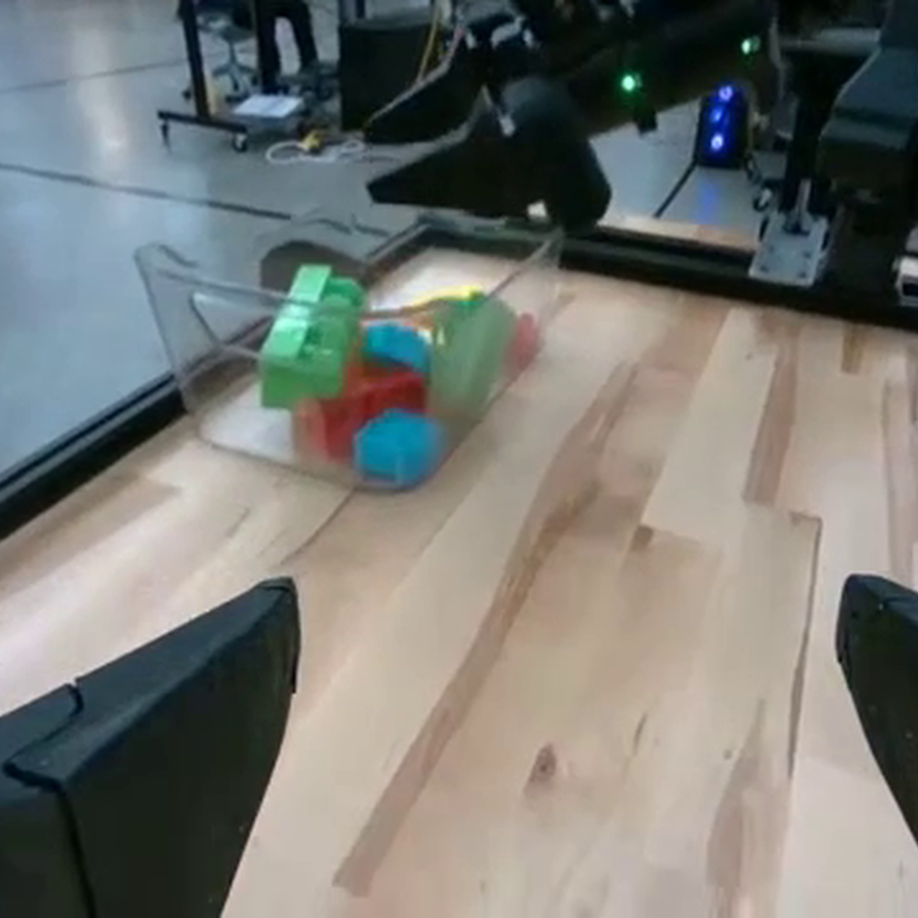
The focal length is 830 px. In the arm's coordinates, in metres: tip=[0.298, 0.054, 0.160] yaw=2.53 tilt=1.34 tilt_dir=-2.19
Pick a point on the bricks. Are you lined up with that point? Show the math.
Bricks: pixel (358, 388)
Spot straight below the gripper: below the image
Error right in the image ~ -0.079 m
Error up in the image ~ 0.284 m
Image right, in the arm's axes = (cos(yaw), sin(yaw)) = (cos(2.53), sin(2.53)) = (-0.819, 0.574)
Image up, in the arm's axes = (-sin(yaw), cos(yaw)) = (-0.574, -0.819)
Move = error right * image right + error up * image up = -0.079 * (-0.819, 0.574) + 0.284 * (-0.574, -0.819) = (-0.098, -0.278) m
New position = tip + move = (0.298, 0.054) + (-0.098, -0.278) = (0.200, -0.224) m
Distance to move = sqrt((-0.098)**2 + (-0.278)**2) = 0.295 m
Lined up (within 0.02 m)? 0.295 >= 0.02, so no
